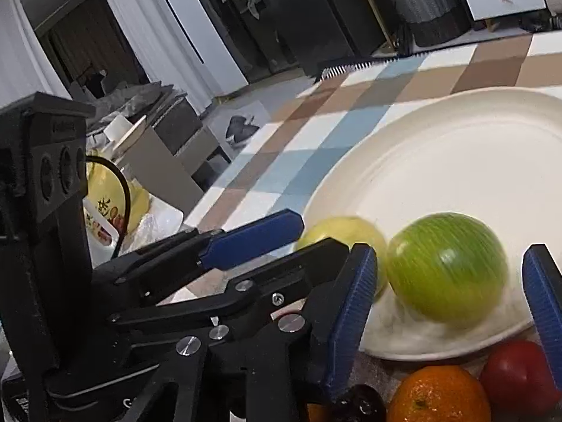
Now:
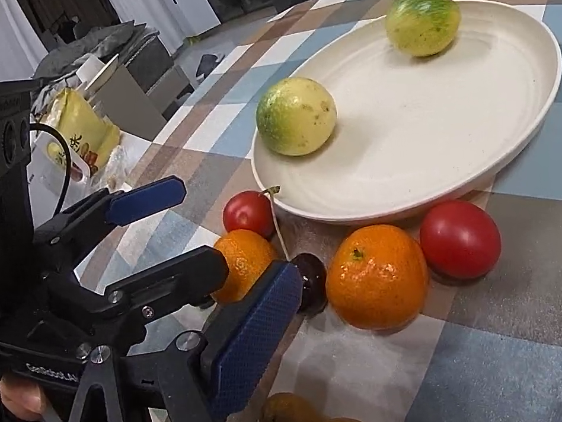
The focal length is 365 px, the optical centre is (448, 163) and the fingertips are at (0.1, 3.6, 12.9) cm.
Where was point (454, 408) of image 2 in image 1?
out of view
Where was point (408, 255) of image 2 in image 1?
[472, 399]
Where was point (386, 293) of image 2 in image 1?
out of view
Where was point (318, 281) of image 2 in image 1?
[377, 414]
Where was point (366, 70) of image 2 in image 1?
[405, 167]
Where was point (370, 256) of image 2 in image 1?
[434, 405]
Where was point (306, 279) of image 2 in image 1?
[362, 409]
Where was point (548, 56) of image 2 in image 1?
out of view
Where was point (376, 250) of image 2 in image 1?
[439, 397]
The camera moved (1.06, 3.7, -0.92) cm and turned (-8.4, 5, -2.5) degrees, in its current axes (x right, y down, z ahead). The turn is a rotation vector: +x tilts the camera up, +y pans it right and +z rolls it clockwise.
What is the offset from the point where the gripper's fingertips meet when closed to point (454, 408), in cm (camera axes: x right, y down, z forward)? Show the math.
Match in image 1: out of view, so can't triangulate
Estimated depth ≈ 11.9 cm
Right of the camera ≈ 0.3 cm
Down from the camera ≈ 9.6 cm
Offset = (right, down, depth) - fingertips = (0.3, 9.6, 11.9) - (0.1, 3.6, 12.9) = (0.2, 6.0, -1.0) cm
Between the fingers? no
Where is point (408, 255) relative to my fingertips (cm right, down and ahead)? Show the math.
Match in image 1: (472, 399)
Lens distortion: too large to triangulate
Estimated depth ≈ 14.1 cm
Right of the camera = (x - centre x) × depth / focal length = (408 - 448) × 14.1 / 365 = -1.5 cm
Down from the camera = (y - centre y) × depth / focal length = (255 - 163) × 14.1 / 365 = 3.6 cm
Offset = (right, down, depth) - fingertips = (-1.5, 3.6, 14.1) - (0.1, 3.6, 12.9) = (-1.6, 0.0, 1.2) cm
Between the fingers? maybe
